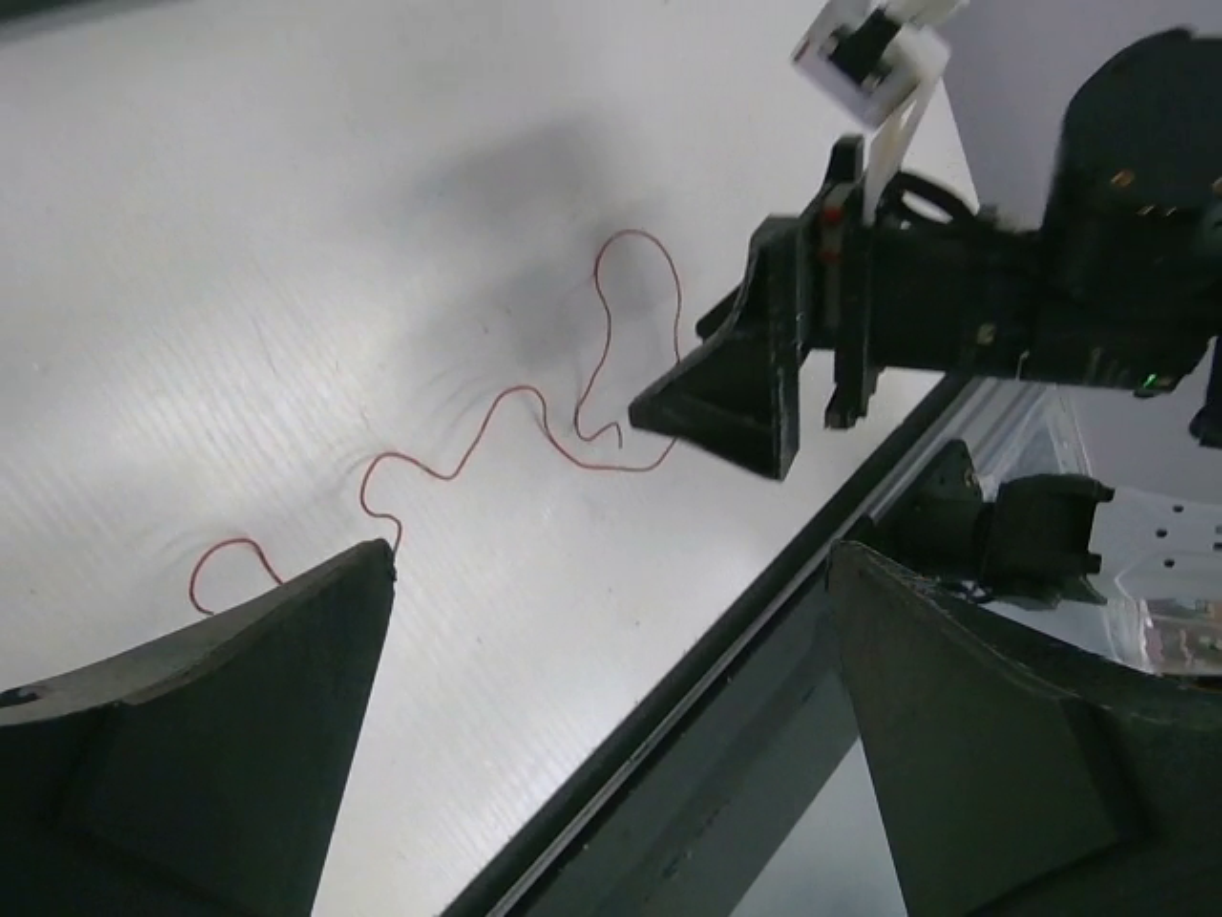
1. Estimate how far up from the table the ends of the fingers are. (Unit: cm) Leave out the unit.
22.3
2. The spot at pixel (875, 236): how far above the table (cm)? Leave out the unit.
18.4
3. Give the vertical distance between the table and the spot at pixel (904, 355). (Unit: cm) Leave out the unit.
18.1
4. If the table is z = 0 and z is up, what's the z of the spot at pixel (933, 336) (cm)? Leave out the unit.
19.3
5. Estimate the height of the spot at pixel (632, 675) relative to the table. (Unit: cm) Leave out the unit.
0.0
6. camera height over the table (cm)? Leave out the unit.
34.4
